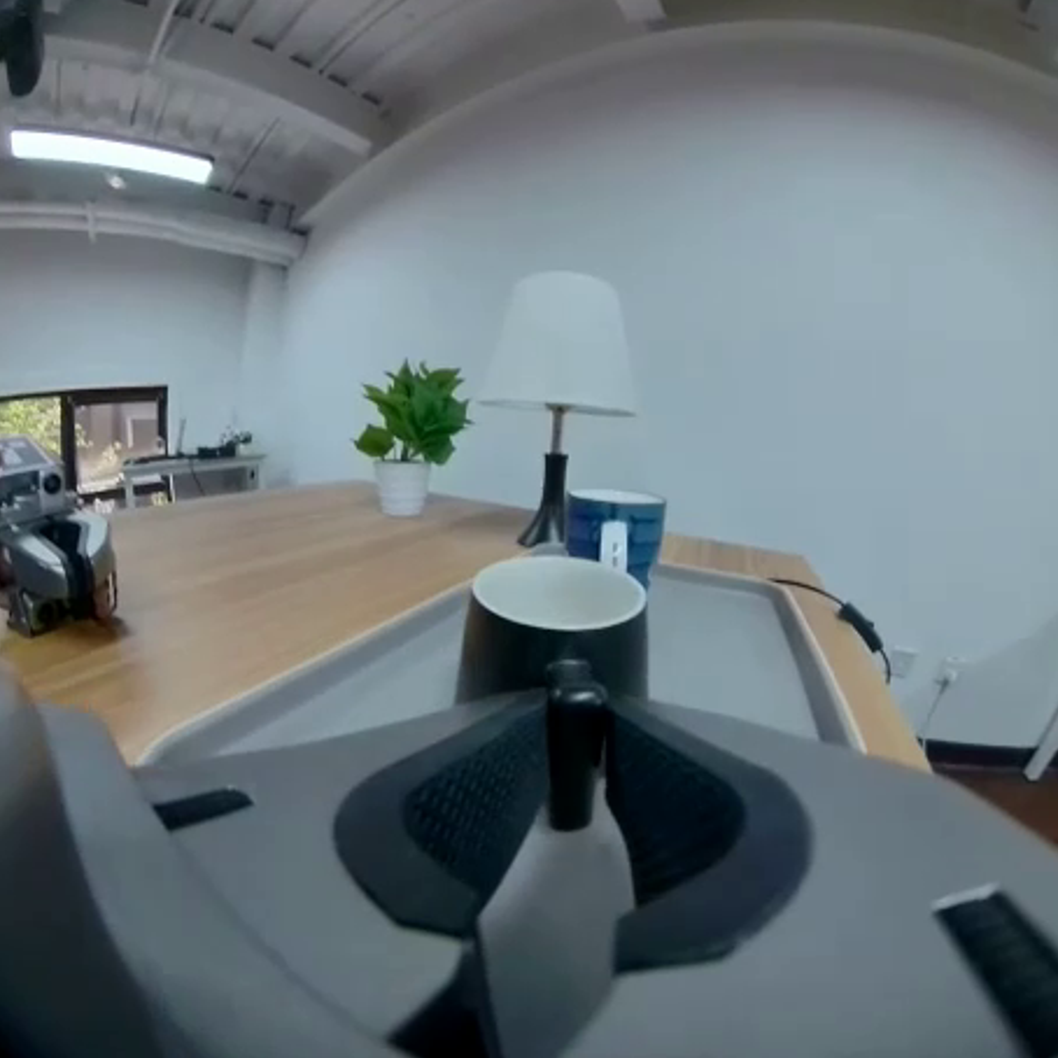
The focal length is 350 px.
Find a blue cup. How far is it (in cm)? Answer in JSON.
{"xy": [616, 527], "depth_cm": 23.1}
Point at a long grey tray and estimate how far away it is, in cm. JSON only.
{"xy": [730, 644], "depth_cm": 24.3}
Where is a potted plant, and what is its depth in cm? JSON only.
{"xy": [420, 408], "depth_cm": 55.2}
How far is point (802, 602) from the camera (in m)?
0.345
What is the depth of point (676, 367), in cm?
102.4
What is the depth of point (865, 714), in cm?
17.1
